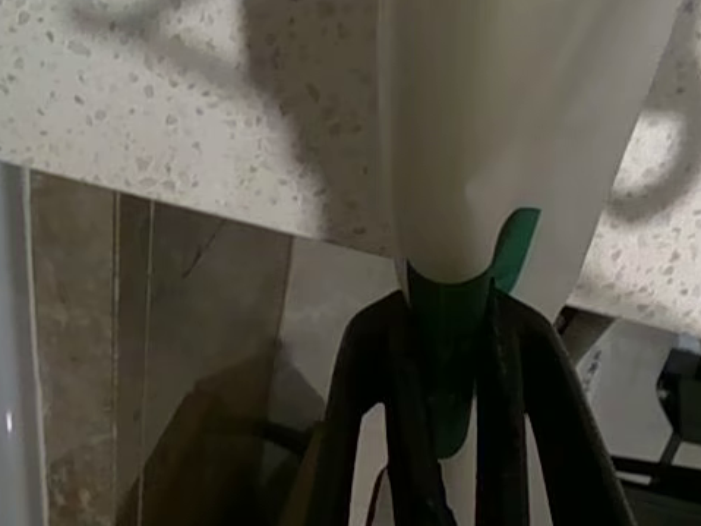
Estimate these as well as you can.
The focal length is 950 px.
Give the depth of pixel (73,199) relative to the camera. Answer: That's 63.2 centimeters.
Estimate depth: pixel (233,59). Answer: Roughly 29.0 centimeters from the viewpoint.
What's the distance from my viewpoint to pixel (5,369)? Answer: The depth is 69.2 centimeters.
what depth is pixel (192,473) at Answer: Looks like 101.9 centimeters.
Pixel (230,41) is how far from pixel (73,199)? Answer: 37.4 centimeters or so.
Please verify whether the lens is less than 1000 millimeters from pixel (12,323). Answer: yes
